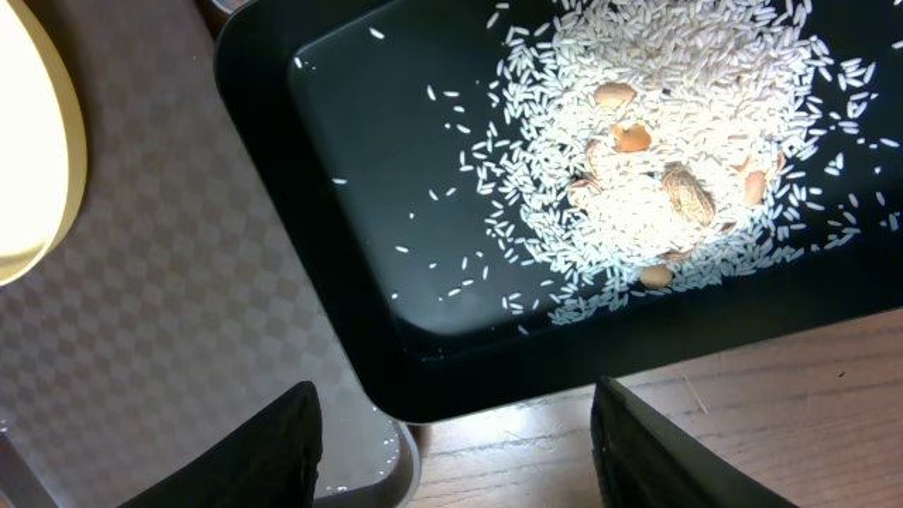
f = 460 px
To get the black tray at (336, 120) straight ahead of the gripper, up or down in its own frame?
Up
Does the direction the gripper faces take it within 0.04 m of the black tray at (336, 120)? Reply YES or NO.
NO
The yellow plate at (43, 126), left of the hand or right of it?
Left
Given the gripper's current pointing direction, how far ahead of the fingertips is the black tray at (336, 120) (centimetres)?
14.8 cm
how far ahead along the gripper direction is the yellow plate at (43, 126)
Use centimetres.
17.3 cm
